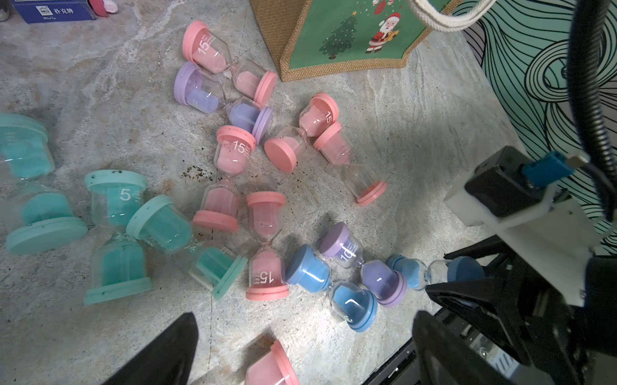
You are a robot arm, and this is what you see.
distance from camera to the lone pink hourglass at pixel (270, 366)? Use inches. 8.1 inches.
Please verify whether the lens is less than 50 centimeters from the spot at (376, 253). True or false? True.
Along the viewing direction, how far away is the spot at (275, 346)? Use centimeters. 21.3 centimeters.
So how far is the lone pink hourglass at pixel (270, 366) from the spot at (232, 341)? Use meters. 0.045 meters.
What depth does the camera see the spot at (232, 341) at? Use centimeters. 21.9 centimeters.
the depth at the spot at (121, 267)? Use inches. 7.0 inches.
